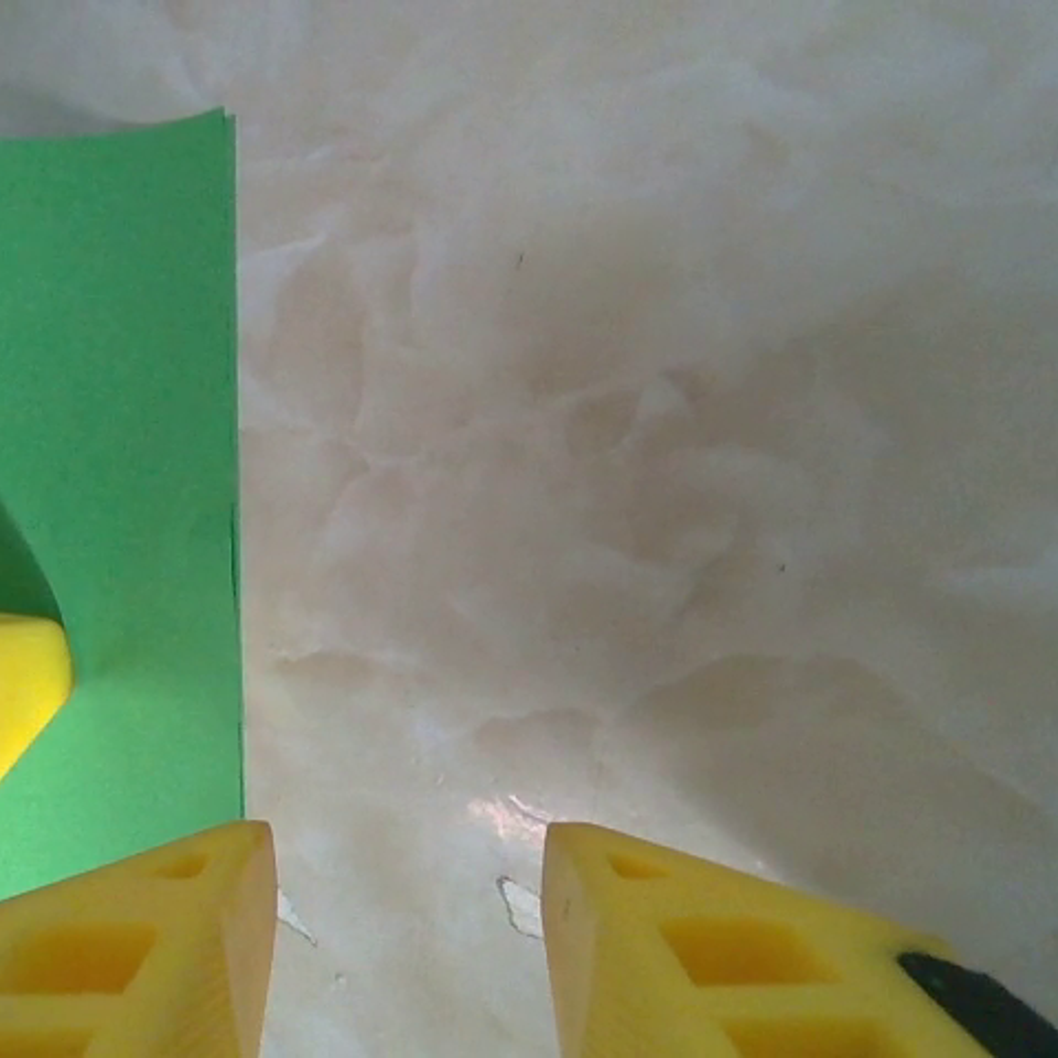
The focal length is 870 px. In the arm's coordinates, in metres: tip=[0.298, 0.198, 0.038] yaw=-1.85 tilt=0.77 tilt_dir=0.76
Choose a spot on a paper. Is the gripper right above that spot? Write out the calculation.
Paper: at (45, 281)
Where the gripper would land: (548, 788)
Offset right in the image ≈ -0.106 m
Offset up in the image ≈ 0.079 m
Image right, in the arm's axes = (cos(yaw), sin(yaw)) = (cos(-1.85), sin(-1.85)) = (-0.276, -0.961)
Image up, in the arm's axes = (-sin(yaw), cos(yaw)) = (0.961, -0.276)
Move = offset right * image right + offset up * image up = -0.106 * (-0.276, -0.961) + 0.079 * (0.961, -0.276) = (0.105, 0.080) m
New position = tip + move = (0.298, 0.198) + (0.105, 0.080) = (0.403, 0.278) m
Distance to move = sqrt(0.105^2 + 0.080^2) = 0.132 m
Lined up (within 0.02 m)? 0.132 >= 0.02, so no
